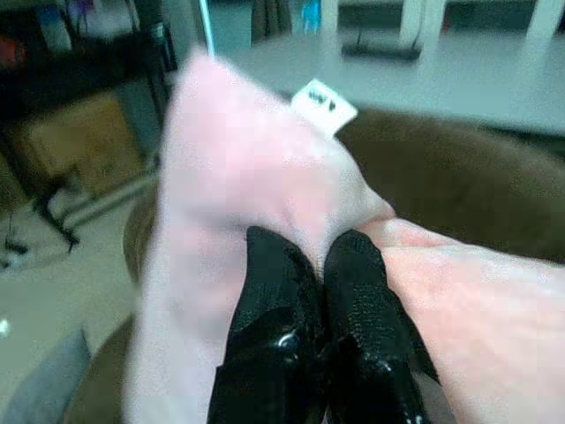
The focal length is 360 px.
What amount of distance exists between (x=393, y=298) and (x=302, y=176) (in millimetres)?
42

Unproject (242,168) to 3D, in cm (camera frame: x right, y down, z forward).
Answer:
(-1.2, -1.2, 10.8)

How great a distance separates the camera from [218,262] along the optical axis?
0.112 metres

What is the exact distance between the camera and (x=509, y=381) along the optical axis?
79 millimetres

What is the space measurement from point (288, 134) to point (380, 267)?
0.160ft

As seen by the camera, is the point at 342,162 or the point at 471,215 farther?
the point at 471,215

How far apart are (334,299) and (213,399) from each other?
0.027 m

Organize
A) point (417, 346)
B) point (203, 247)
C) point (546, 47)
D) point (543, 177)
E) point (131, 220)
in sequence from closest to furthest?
point (417, 346)
point (203, 247)
point (543, 177)
point (131, 220)
point (546, 47)

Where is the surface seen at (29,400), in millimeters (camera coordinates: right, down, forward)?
(-437, 330, 622)

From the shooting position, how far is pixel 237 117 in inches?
4.55

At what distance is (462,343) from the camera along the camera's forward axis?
8.4cm

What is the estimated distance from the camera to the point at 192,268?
4.67 inches

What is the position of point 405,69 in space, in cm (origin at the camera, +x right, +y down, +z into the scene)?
(28.2, -32.1, 82.1)

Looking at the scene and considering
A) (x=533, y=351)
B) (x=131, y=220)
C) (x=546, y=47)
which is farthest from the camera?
(x=546, y=47)

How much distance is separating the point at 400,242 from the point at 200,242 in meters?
0.065

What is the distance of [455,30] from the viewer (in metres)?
1.049

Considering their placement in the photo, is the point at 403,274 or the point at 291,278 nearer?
the point at 291,278

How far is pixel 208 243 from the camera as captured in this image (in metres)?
0.114

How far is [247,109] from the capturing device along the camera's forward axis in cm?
11.6

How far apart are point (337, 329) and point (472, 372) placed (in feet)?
0.133

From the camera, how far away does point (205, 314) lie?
114mm

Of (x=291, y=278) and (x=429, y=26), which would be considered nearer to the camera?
(x=291, y=278)

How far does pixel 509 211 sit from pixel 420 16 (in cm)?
89.5
